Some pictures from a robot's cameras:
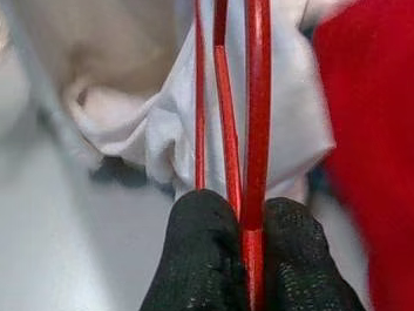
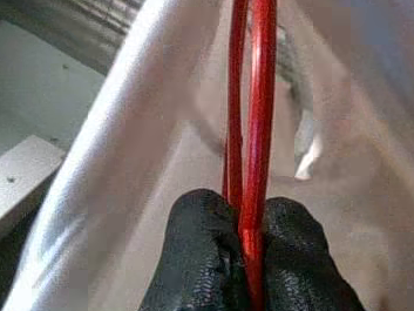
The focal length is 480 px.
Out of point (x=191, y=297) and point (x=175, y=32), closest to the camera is point (x=191, y=297).
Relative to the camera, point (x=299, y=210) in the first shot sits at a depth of 86 mm.
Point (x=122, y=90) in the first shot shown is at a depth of 343 mm.
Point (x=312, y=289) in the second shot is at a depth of 64 mm.
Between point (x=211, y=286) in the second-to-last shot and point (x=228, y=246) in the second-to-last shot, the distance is 10 mm.
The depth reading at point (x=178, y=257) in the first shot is 70 mm.
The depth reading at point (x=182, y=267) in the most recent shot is 66 mm.
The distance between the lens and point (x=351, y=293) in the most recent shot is 65 mm.
